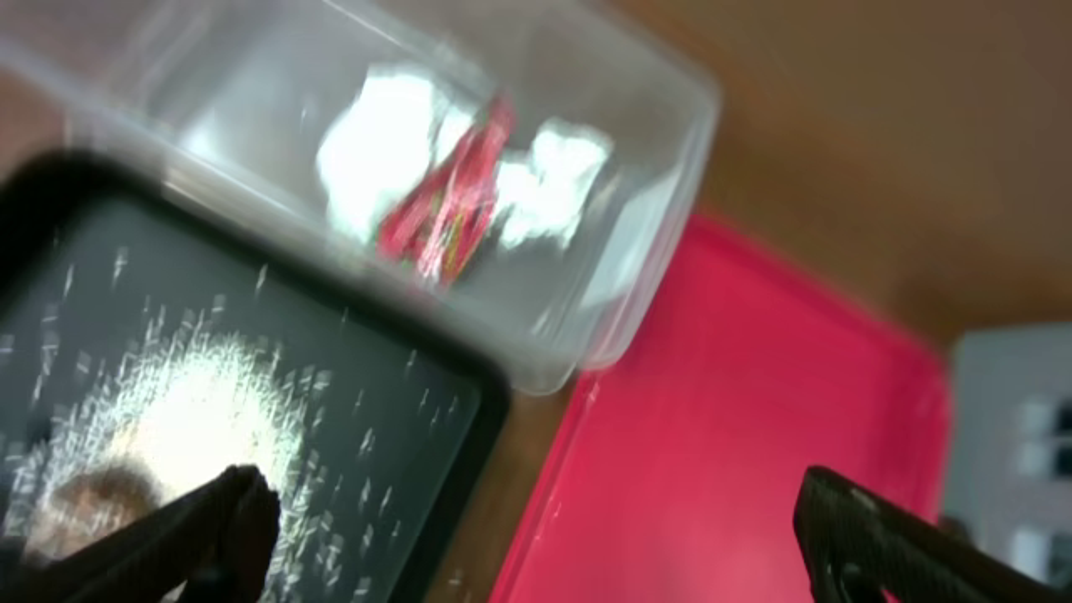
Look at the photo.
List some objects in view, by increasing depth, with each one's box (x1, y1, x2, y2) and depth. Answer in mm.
black tray: [0, 152, 509, 601], 287 mm
clear plastic container: [0, 0, 720, 394], 328 mm
red plastic packet: [377, 97, 514, 283], 329 mm
red tray: [491, 218, 950, 603], 363 mm

